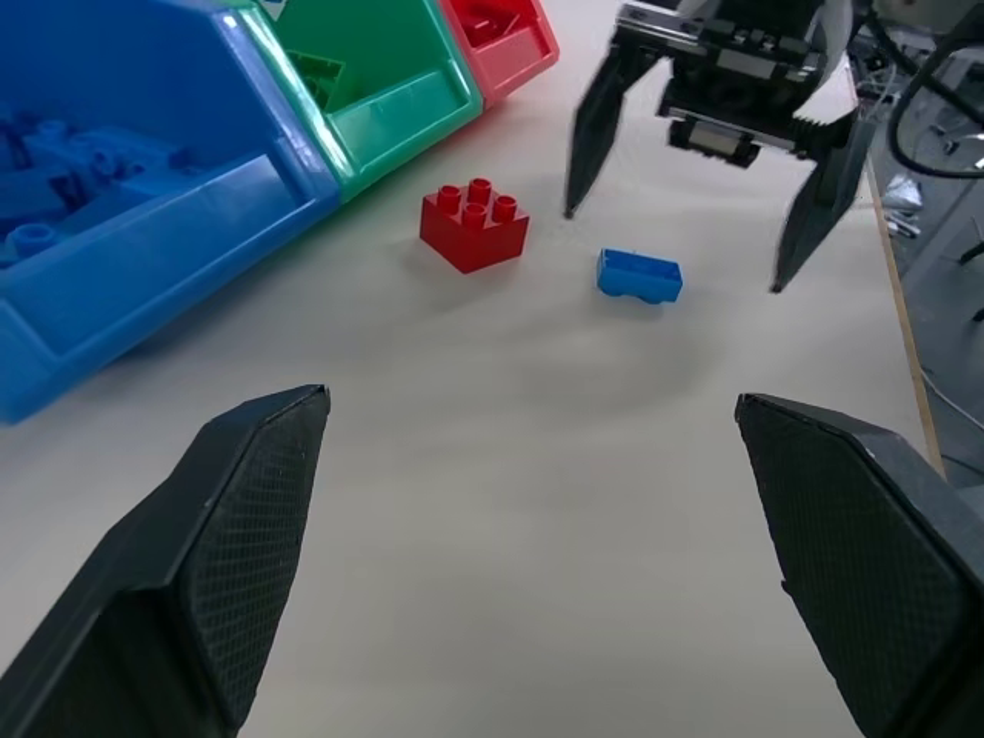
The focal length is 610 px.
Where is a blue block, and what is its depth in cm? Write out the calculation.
Pixel: (654, 280)
Edges: (598, 270), (681, 286)
Size in the image = √((681 - 598)² + (286 - 270)²) = 85 px
Physical size ≈ 3.1 cm
Depth = focal length × physical size / size in the image = 610 × 3.1 / 85 = 22.2 cm
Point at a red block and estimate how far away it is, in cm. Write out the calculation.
Pixel: (477, 226)
Edges: (425, 239), (520, 209)
Size in the image = √((520 - 425)² + (239 - 209)²) = 100 px
Physical size ≈ 3.9 cm
Depth = focal length × physical size / size in the image = 610 × 3.9 / 100 = 23.8 cm
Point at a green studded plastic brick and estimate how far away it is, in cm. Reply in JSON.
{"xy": [411, 93], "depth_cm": 24.9}
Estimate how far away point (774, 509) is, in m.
0.09
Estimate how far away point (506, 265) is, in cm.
23.9
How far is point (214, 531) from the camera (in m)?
0.06
